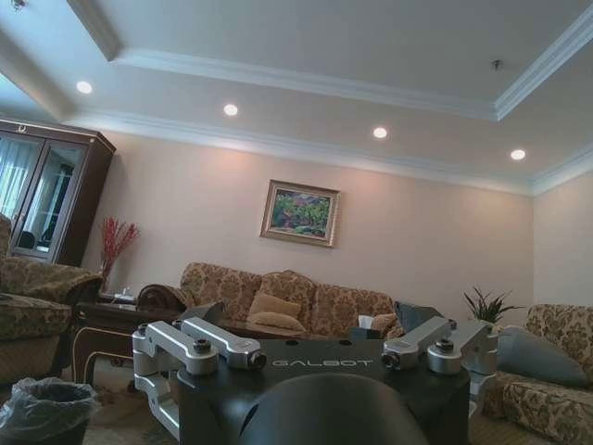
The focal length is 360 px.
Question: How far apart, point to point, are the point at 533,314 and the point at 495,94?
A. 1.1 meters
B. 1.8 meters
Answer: B. 1.8 meters

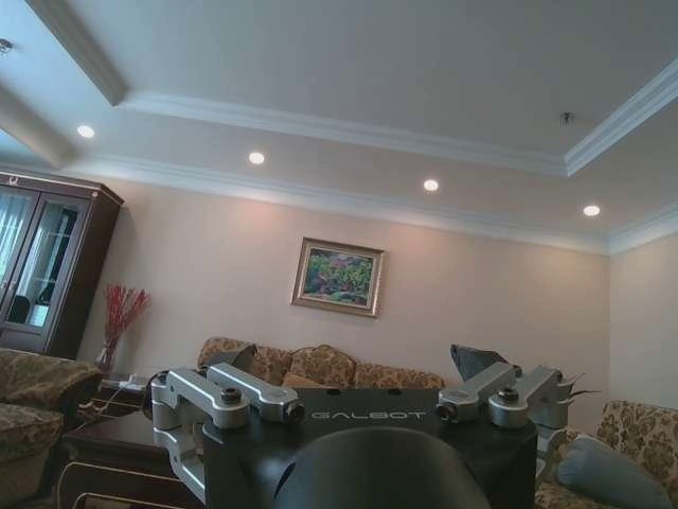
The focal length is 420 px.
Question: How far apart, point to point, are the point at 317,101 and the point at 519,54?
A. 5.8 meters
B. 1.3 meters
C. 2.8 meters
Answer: B. 1.3 meters

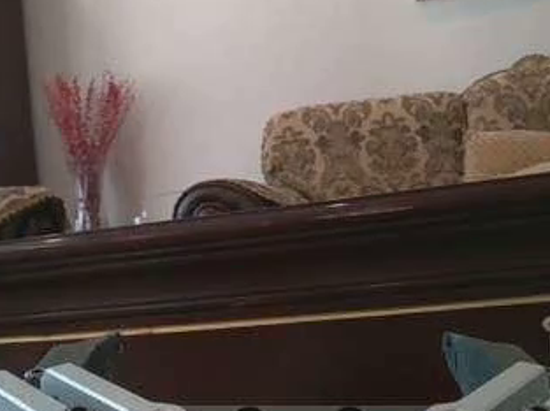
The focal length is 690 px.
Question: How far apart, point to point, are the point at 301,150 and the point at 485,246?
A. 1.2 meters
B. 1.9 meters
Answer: B. 1.9 meters

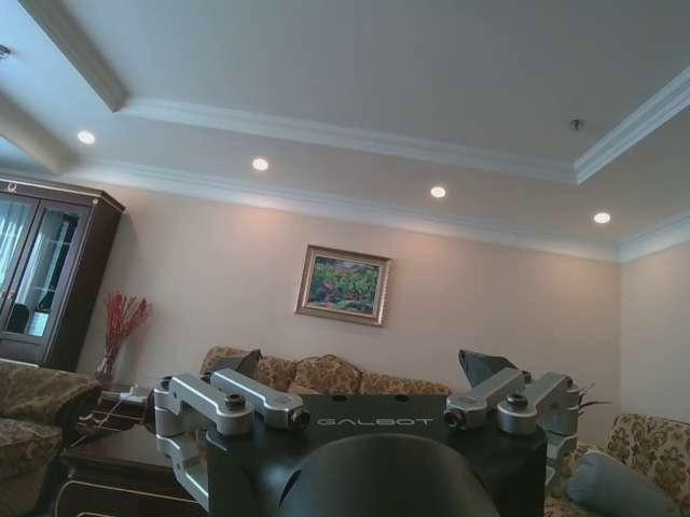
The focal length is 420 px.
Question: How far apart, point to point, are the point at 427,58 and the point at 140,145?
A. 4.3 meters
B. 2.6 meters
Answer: B. 2.6 meters

